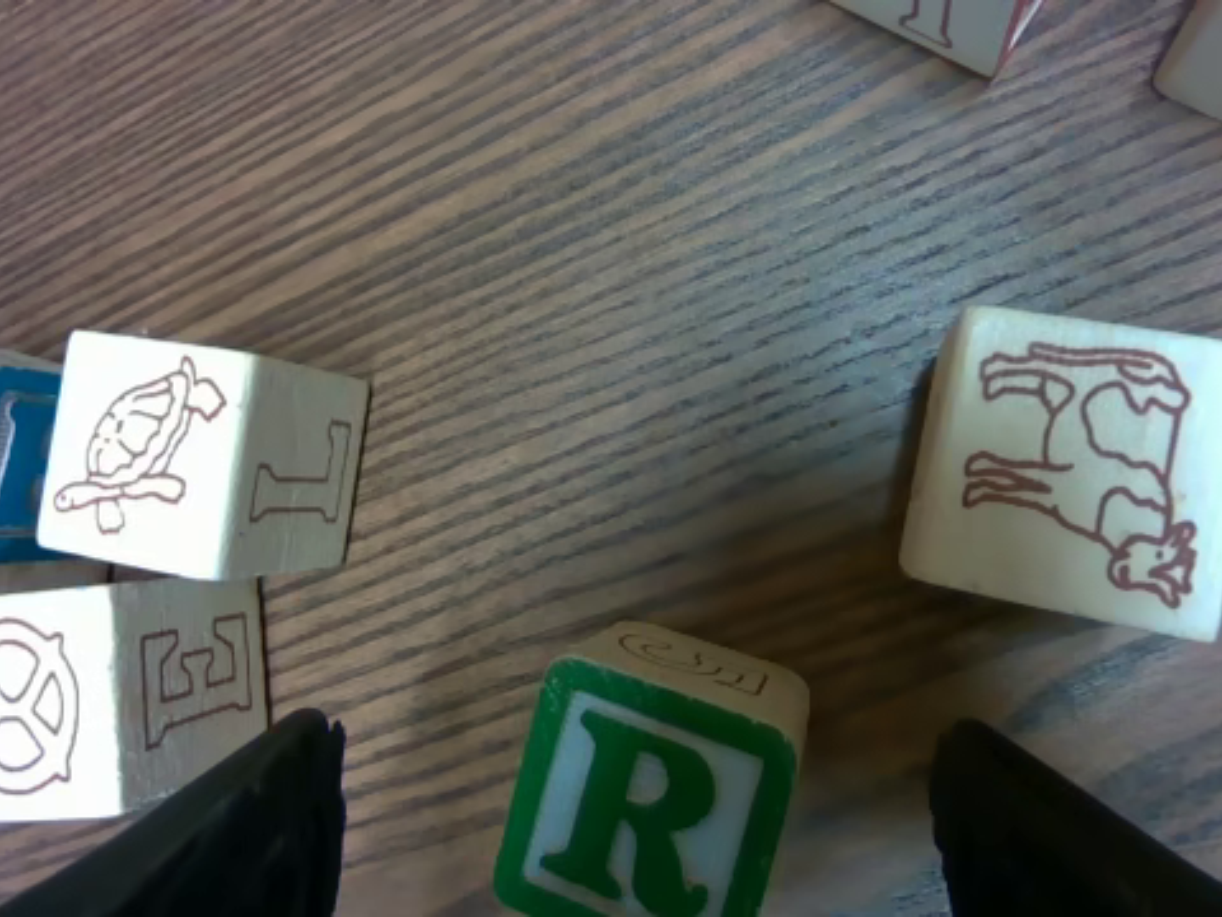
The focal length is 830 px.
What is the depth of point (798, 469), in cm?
11.9
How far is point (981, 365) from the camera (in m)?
0.086
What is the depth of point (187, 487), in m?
0.107
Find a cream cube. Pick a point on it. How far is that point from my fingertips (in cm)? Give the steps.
Where the fingertips would meet: pixel (657, 758), depth ≈ 9.5 cm
Cream cube: pixel (204, 444), depth ≈ 10.7 cm
Forward = object depth - fingertip depth = 10.7 - 9.5 = 1.2 cm
Right of the fingertips ≈ -5.9 cm
Down from the fingertips ≈ -3.6 cm
Straight-line distance = √(forward² + right² + down²) = √(1.2² + (-5.9)² + (-3.6)²) = 7.0 cm
